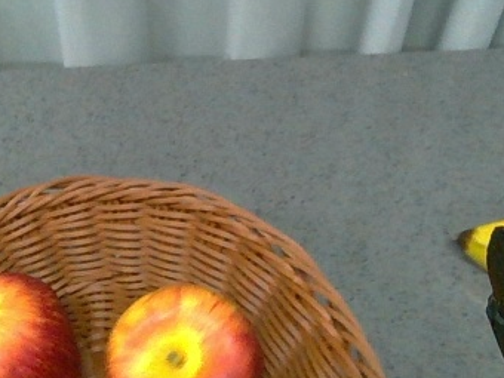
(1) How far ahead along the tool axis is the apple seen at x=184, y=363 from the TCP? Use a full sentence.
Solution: Measured along the approach axis, the fingertips are short of the apple seen at x=184, y=363 by 81 mm.
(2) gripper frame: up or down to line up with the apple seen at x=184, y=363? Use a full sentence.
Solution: In the gripper's own frame, pointing straight at the apple seen at x=184, y=363 requires the gripper to move down.
